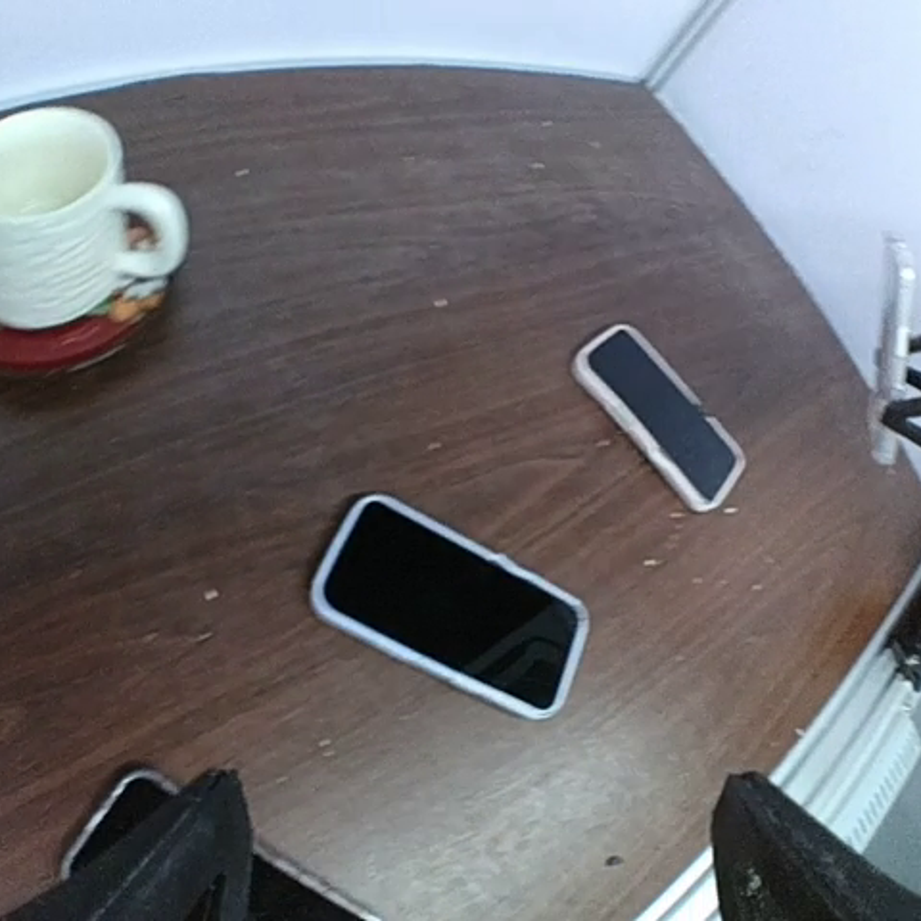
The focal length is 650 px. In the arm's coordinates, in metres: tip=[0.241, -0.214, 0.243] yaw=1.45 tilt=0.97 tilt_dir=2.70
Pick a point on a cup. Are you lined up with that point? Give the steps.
Cup: pixel (45, 263)
Where the gripper would land if it went straight down: (286, 785)
Offset right in the picture ≈ -0.169 m
Offset up in the picture ≈ 0.220 m
Picture right, in the arm's axes = (cos(yaw), sin(yaw)) = (cos(1.45), sin(1.45)) = (0.121, 0.993)
Picture up, in the arm's axes = (-sin(yaw), cos(yaw)) = (-0.993, 0.121)
Move = offset right × picture right + offset up × picture up = -0.169 × (0.121, 0.993) + 0.220 × (-0.993, 0.121) = (-0.239, -0.141) m
New position = tip + move = (0.241, -0.214) + (-0.239, -0.141) = (0.002, -0.355) m
Length of the move = √((-0.239)² + (-0.141)²) = 0.277 m
Lined up (within 0.02 m)? 0.277 ≥ 0.02, so no
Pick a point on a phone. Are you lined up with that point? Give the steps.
Phone: pixel (403, 584)
Where the gripper would land if it went straight down: (286, 785)
Offset right in the picture ≈ 0.052 m
Offset up in the picture ≈ 0.109 m
Picture right, in the arm's axes = (cos(yaw), sin(yaw)) = (cos(1.45), sin(1.45)) = (0.121, 0.993)
Picture up, in the arm's axes = (-sin(yaw), cos(yaw)) = (-0.993, 0.121)
Move = offset right × picture right + offset up × picture up = 0.052 × (0.121, 0.993) + 0.109 × (-0.993, 0.121) = (-0.102, 0.065) m
New position = tip + move = (0.241, -0.214) + (-0.102, 0.065) = (0.139, -0.149) m
Length of the move = √((-0.102)² + 0.065²) = 0.121 m
Lined up (within 0.02 m)? 0.121 ≥ 0.02, so no
